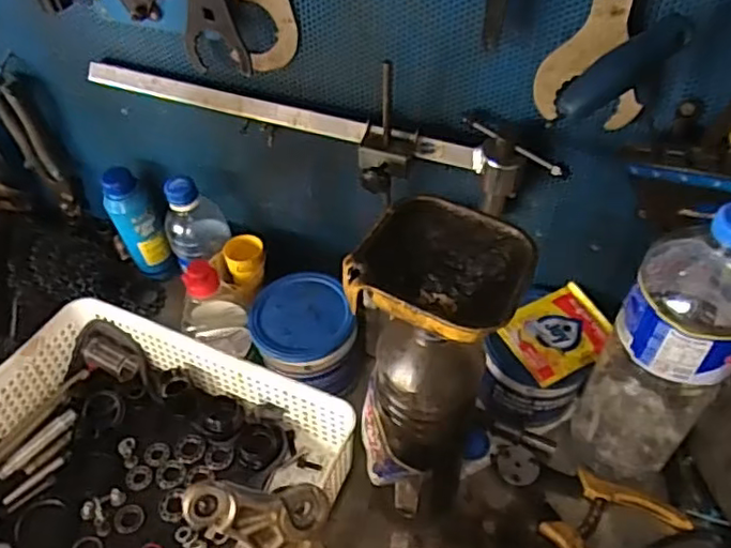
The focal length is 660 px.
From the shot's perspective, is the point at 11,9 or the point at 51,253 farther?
the point at 51,253

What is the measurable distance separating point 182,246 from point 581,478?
456 mm

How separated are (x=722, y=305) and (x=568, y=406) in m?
0.193

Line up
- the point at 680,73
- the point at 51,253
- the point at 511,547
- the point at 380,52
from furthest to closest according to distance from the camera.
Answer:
1. the point at 51,253
2. the point at 511,547
3. the point at 380,52
4. the point at 680,73

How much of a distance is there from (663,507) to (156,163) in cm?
59.0

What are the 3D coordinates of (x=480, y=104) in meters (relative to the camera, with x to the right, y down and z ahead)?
(0.091, -0.135, 0.527)

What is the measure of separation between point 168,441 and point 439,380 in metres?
0.339

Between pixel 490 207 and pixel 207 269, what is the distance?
10.15 inches

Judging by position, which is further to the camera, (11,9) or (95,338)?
(95,338)

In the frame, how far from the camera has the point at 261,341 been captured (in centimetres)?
61.7

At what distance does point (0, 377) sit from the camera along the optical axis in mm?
607

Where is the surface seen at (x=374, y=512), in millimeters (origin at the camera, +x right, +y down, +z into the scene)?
(8, 218, 606)

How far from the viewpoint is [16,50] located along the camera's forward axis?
0.645 m

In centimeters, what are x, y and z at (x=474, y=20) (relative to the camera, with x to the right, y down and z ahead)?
(8.2, -18.9, 49.6)

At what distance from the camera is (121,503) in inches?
23.46

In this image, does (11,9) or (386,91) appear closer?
(386,91)

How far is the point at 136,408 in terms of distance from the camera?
662mm

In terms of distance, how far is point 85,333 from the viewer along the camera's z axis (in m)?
0.679

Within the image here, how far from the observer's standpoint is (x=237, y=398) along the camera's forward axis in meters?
0.653

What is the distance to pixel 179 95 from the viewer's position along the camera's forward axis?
0.588 metres

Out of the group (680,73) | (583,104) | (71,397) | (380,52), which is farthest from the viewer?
(71,397)

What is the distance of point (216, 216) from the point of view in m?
0.694

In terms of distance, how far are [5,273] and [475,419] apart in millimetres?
431
